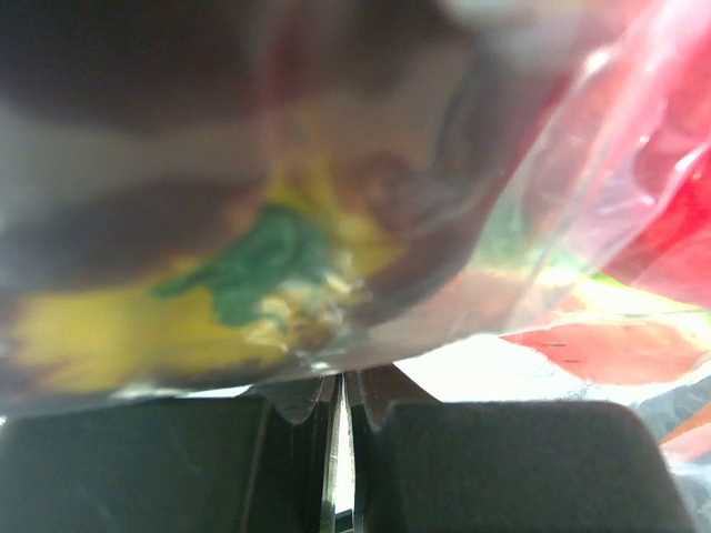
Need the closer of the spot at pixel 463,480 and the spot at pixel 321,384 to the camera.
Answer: spot at pixel 463,480
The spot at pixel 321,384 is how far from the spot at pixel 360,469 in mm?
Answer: 36
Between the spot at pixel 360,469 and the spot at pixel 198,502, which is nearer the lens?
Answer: spot at pixel 198,502
